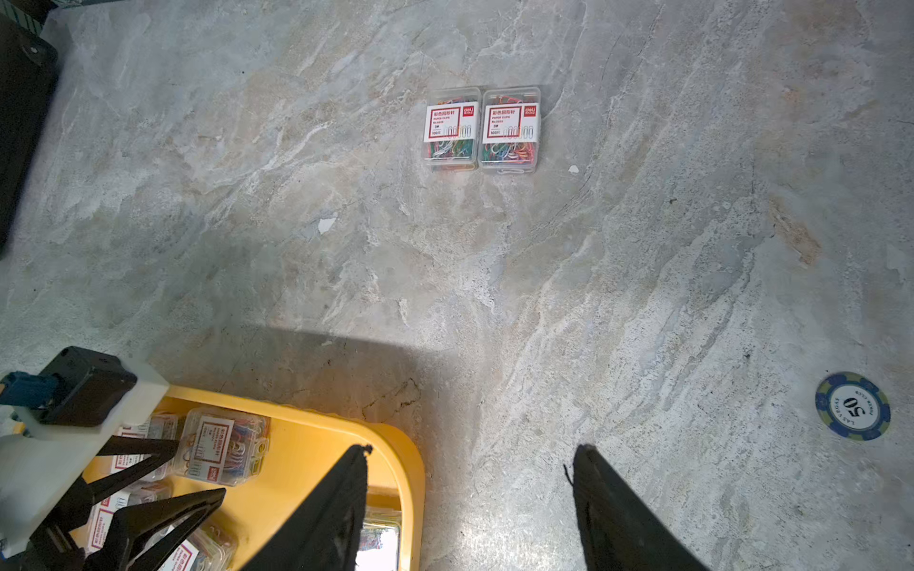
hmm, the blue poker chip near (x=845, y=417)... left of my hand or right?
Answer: Right
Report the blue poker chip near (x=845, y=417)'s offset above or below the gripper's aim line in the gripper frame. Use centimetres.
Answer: 8.9 centimetres down
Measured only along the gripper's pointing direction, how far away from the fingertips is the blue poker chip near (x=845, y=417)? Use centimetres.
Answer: Approximately 9.8 centimetres
